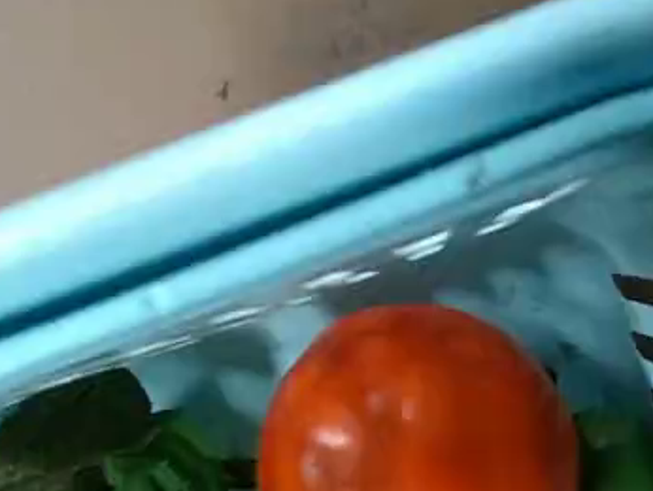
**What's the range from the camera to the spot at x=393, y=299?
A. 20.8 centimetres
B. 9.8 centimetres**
A

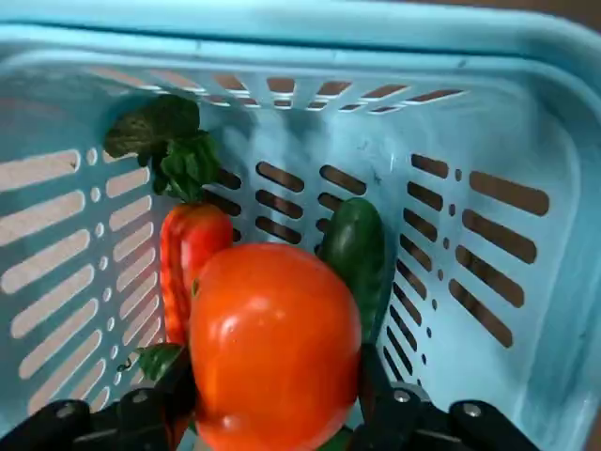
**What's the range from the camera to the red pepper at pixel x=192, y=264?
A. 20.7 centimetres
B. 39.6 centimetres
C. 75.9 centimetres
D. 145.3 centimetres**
A

